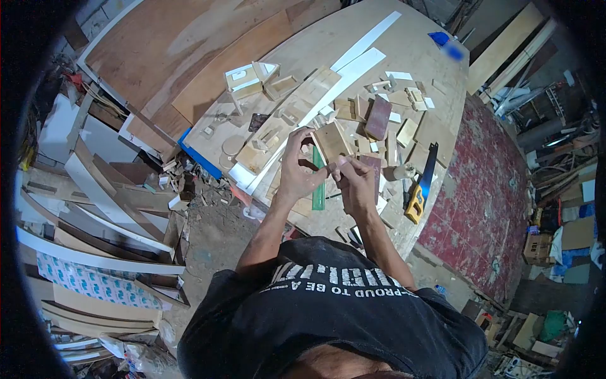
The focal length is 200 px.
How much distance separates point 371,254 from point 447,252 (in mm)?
1619

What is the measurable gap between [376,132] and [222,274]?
75.8 centimetres

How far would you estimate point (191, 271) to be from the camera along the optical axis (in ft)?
4.29

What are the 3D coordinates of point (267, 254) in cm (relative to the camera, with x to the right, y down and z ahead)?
(-9.7, 12.3, 38.9)

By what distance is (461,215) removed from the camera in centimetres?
152.8

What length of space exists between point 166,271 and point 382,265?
1713 mm

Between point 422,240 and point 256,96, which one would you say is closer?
point 256,96

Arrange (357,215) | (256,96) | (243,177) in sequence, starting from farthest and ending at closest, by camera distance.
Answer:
(256,96)
(243,177)
(357,215)

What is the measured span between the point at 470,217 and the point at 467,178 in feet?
1.36

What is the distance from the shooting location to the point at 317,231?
74.0 centimetres

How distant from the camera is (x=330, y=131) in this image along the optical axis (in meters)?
0.35

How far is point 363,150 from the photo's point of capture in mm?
785

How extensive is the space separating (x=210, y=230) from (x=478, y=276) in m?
2.86

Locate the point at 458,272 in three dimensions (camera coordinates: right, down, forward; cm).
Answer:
(149.8, 78.6, 147.7)

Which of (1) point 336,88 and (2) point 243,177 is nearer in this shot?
(2) point 243,177

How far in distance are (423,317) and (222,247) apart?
1492 mm

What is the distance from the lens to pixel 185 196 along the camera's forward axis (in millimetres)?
1334

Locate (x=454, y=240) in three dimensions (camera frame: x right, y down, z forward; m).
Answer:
(1.374, 0.434, 1.497)

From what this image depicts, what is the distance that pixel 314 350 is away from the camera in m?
0.19

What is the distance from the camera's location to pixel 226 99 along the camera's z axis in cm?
73.6

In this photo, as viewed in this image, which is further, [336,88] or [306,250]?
[336,88]

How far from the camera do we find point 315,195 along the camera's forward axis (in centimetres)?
75.5

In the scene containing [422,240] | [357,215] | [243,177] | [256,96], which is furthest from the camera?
[422,240]
